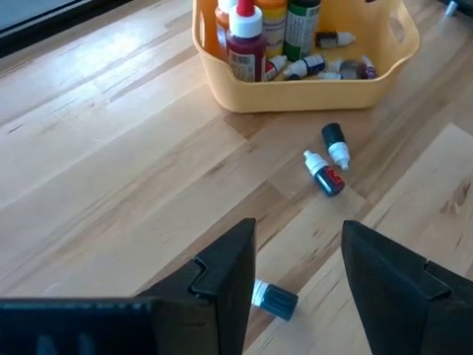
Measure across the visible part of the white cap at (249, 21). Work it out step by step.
Real span ≈ 2.6 cm
Edges: (230, 21), (261, 21)
Span in the image = 261 - 230 = 31 px
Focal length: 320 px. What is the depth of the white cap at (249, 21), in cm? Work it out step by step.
Depth = focal length * real span / span in the image = 320 * 2.6 / 31 = 26.8 cm
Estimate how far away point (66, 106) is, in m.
0.33
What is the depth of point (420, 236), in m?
0.28
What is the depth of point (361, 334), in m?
0.23
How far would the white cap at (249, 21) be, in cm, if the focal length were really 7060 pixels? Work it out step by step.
Depth = focal length * real span / span in the image = 7060 * 2.6 / 31 = 592.1 cm
